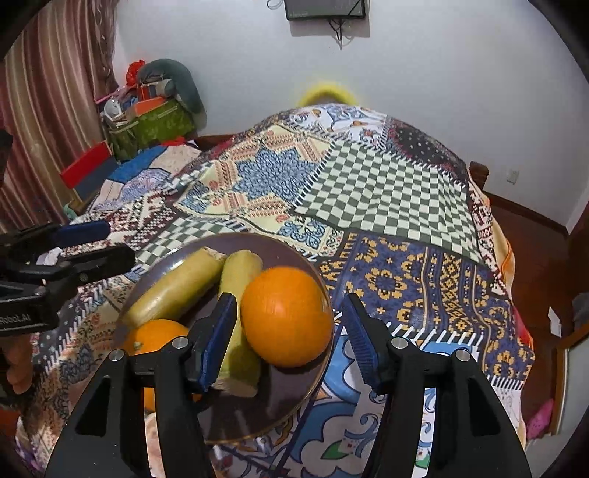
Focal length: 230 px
In this photo, of the surface at (339, 423) and the surface at (93, 273), the more distant one is the surface at (339, 423).
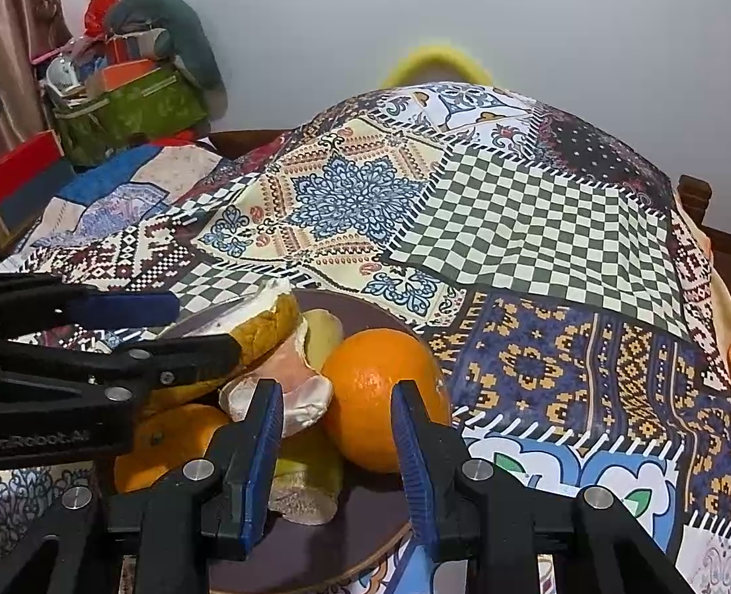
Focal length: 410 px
In this photo, of the surface at (465, 123) and the surface at (428, 42), the more distant one is the surface at (428, 42).
